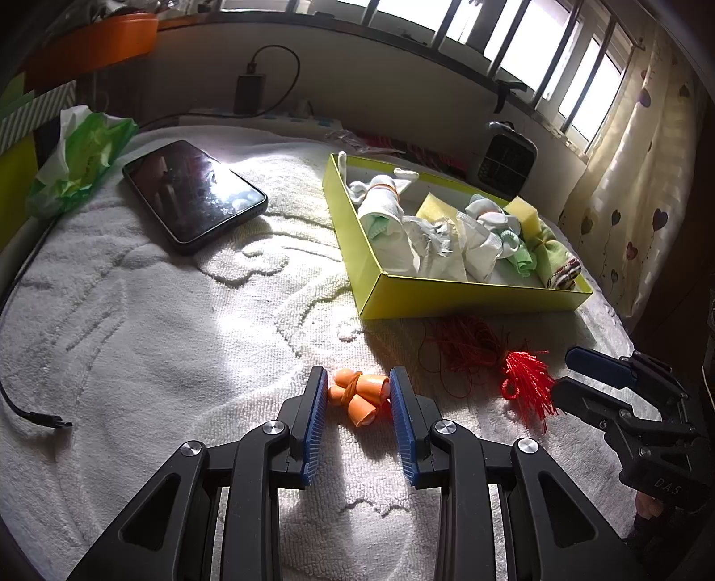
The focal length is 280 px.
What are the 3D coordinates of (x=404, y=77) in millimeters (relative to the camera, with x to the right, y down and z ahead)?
(89, -422, 381)

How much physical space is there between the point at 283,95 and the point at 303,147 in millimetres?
226

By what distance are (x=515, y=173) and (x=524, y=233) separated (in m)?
0.24

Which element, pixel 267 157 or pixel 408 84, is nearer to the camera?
pixel 267 157

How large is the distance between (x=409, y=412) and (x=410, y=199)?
0.23 meters

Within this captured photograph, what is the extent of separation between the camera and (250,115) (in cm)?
30.7

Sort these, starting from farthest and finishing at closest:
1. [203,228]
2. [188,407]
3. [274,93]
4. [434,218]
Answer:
[274,93] > [434,218] > [203,228] > [188,407]

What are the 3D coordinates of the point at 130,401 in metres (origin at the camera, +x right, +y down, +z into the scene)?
(-0.101, 0.043, 0.086)

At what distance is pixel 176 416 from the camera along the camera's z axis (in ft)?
0.30

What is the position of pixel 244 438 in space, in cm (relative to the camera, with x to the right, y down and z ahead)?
(-3.4, 4.1, 7.1)

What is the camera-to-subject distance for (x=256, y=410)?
0.11 metres

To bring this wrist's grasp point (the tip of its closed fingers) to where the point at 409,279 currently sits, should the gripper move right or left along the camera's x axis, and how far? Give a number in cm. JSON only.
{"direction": "right", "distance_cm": 2.5}

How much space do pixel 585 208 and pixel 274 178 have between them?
2.459ft

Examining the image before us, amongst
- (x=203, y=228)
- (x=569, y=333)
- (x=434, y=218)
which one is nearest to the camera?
(x=203, y=228)

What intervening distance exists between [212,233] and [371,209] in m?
0.10

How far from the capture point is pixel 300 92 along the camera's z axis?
1.249 ft

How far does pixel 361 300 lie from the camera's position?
0.15 meters

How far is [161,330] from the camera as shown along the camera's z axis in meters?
0.11

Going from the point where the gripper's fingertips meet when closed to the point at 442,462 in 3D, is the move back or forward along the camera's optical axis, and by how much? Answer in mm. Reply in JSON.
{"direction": "back", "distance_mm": 64}

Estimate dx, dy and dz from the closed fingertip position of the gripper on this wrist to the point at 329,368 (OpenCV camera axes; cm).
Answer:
(-1.3, -0.4, 0.1)

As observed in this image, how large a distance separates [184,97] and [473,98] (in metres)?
0.57

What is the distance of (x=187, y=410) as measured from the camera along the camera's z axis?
3.78 inches

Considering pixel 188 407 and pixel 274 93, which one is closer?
pixel 188 407

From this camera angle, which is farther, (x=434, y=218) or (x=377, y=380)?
(x=434, y=218)

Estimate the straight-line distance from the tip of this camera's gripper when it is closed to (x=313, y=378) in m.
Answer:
0.03

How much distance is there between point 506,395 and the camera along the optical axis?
0.465 ft

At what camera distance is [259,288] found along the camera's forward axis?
0.15 m
